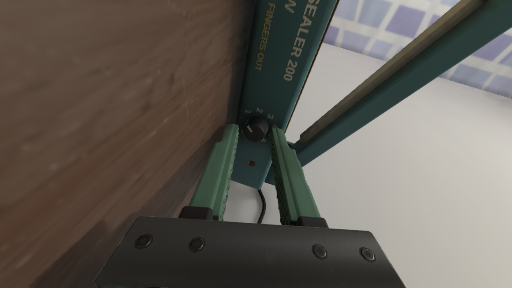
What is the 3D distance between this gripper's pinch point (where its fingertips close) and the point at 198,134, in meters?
0.06

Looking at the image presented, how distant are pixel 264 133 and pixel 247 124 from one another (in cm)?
1.8

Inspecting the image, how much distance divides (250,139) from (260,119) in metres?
0.02

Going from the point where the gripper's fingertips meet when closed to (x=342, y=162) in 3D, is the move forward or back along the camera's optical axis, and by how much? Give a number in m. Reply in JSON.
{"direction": "forward", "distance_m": 0.247}

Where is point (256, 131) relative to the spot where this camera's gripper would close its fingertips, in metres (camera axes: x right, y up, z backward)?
(0.002, 0.003, 0.001)

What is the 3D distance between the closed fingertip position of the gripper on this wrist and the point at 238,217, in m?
0.16

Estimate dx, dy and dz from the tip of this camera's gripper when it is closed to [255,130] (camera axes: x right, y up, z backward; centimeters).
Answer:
(0.1, 0.4, 0.2)

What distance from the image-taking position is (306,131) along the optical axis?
0.22m

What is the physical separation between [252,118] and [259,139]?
21 mm

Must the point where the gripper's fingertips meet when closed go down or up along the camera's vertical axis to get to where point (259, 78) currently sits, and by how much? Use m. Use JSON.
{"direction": "up", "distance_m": 0.046}

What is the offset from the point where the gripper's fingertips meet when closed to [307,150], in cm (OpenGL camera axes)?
(6.3, -1.7, -4.6)

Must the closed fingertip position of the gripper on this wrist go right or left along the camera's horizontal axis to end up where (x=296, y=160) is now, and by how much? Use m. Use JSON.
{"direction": "right", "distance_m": 0.028}

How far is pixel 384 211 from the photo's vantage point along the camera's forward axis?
1.112 ft

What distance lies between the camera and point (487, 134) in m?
0.71

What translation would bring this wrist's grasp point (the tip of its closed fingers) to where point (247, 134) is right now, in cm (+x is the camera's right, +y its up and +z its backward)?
(-0.7, 0.0, -0.3)

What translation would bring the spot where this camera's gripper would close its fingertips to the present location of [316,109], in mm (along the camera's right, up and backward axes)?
(194, 101, -404)

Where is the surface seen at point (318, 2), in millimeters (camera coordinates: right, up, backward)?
(39, 88, -112)

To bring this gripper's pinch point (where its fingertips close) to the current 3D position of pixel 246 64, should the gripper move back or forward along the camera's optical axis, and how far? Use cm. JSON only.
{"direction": "back", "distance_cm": 2.1}

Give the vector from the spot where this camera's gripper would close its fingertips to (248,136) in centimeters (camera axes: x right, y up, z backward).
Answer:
(-0.6, -0.2, -0.5)

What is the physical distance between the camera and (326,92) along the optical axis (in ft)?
2.25
